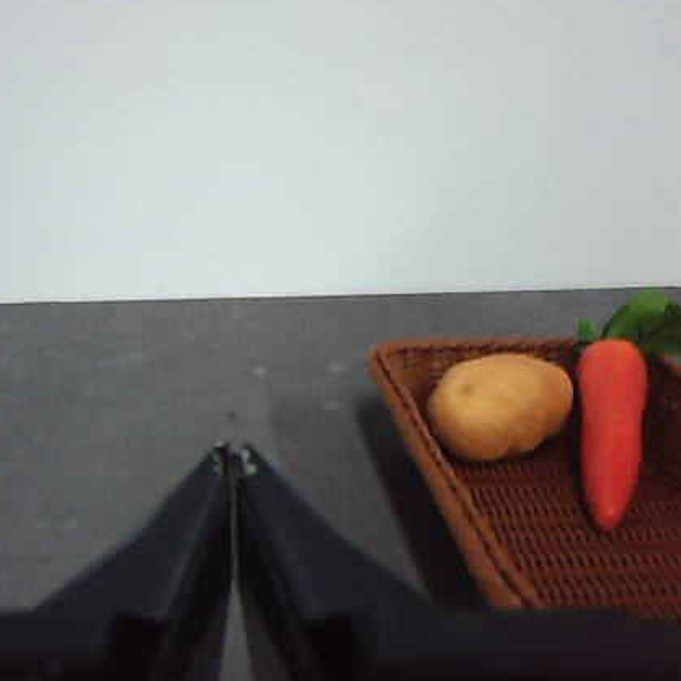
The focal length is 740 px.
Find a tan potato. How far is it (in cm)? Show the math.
Position in the image: (498, 404)
Edges: (428, 407), (570, 407)
Size in pixels = 570 − 428 = 142 px
True size ≈ 8.2 cm
Depth = focal length × true size ÷ size in pixels = 740 × 8.2 ÷ 142 = 42.7 cm
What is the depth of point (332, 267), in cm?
79.3
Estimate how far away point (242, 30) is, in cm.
69.9
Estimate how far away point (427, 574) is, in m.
0.37
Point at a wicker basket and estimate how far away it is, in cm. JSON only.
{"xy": [534, 551], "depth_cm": 37.4}
